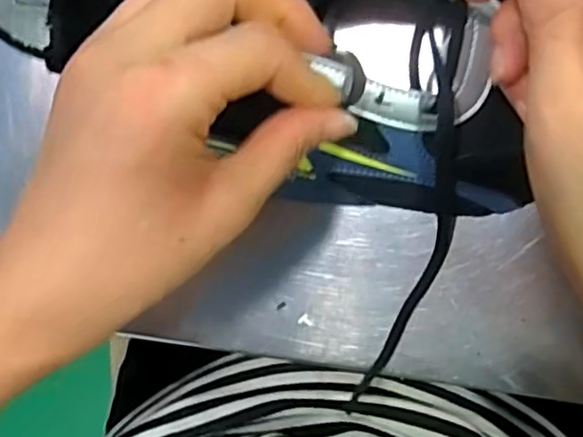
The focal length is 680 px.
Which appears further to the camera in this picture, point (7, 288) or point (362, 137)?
point (362, 137)

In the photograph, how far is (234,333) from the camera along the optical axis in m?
0.41

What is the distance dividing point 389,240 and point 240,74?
19.5 cm

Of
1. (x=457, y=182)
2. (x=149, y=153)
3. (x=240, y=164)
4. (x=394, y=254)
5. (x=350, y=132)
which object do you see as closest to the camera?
(x=149, y=153)

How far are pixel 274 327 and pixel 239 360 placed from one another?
2.9 cm

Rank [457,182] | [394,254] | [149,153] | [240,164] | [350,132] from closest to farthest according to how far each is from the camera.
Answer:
1. [149,153]
2. [240,164]
3. [350,132]
4. [457,182]
5. [394,254]

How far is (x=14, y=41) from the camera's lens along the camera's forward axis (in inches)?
10.77

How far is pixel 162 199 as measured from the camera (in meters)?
0.21

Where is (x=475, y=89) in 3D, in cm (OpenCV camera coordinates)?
(7.5, -5.2, 26.7)

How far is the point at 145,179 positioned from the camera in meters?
0.21

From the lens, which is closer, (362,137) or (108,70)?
(108,70)

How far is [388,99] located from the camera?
0.869 ft

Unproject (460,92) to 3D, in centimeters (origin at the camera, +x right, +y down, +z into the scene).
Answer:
(6.8, -5.1, 26.7)

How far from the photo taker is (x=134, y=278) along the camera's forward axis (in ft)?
0.72

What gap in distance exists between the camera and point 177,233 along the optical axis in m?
0.22

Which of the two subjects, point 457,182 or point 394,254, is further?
point 394,254

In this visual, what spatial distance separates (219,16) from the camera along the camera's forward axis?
22.9cm

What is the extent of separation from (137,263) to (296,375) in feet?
0.59

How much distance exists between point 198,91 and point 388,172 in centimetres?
10.4

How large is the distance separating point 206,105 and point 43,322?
0.276 feet

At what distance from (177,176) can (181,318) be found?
23.1 centimetres

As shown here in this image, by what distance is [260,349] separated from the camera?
40.2 centimetres

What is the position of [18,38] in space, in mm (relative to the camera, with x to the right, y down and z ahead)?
(-100, -67, 273)
